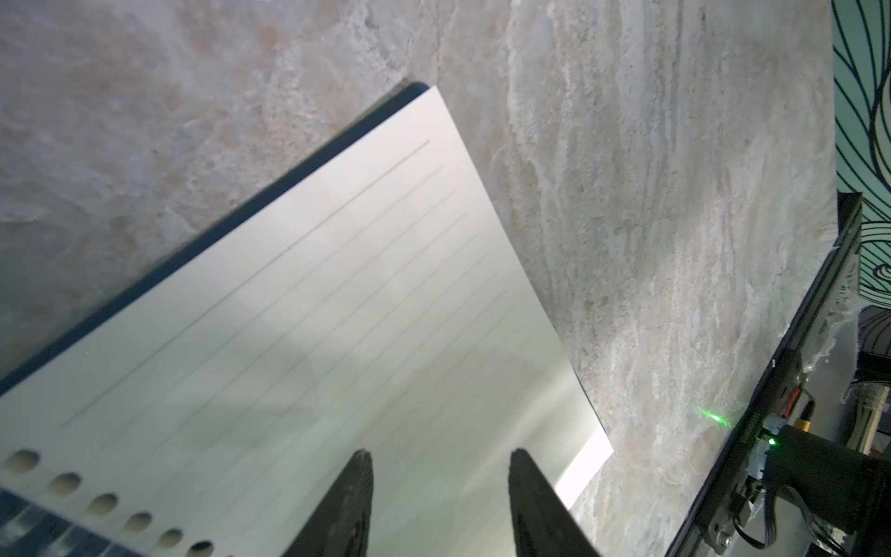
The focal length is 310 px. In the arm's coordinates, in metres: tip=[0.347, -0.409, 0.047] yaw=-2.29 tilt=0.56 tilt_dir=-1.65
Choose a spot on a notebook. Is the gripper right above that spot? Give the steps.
Notebook: at (354, 326)
Spot straight below the gripper: (399, 403)
Offset right in the picture ≈ -0.017 m
Offset up in the picture ≈ 0.033 m
Picture right, in the arm's axes = (cos(yaw), sin(yaw)) = (cos(-2.29), sin(-2.29)) = (-0.659, -0.752)
Picture up, in the arm's axes = (-sin(yaw), cos(yaw)) = (0.752, -0.659)
Move = offset right × picture right + offset up × picture up = -0.017 × (-0.659, -0.752) + 0.033 × (0.752, -0.659) = (0.036, -0.009) m
Goal = tip + move = (0.347, -0.409) + (0.036, -0.009) = (0.383, -0.418) m
Length of the move = √(0.036² + (-0.009)²) = 0.037 m
Lined up (within 0.02 m)? 0.037 ≥ 0.02, so no
